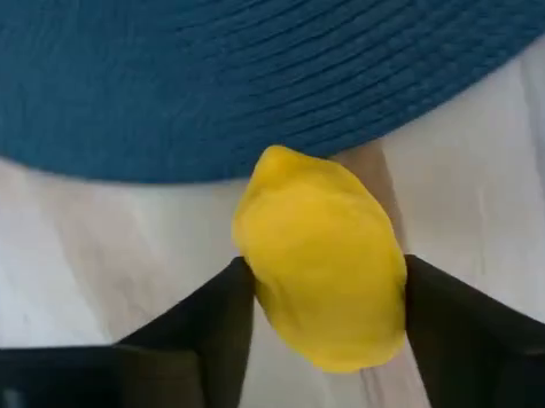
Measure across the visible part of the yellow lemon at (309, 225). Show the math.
Real size ≈ 6.8 cm
Endpoints: (277, 146), (367, 367)
Apparent size = √((367 - 277)² + (367 - 146)²) = 239 px
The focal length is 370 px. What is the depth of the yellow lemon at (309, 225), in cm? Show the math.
Distance = focal length · real size / apparent size = 370 · 6.8 / 239 = 10.5 cm
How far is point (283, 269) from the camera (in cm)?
9.7
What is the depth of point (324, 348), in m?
0.099
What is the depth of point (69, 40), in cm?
12.2
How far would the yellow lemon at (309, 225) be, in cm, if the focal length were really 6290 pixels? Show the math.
Distance = focal length · real size / apparent size = 6290 · 6.8 / 239 = 179.0 cm
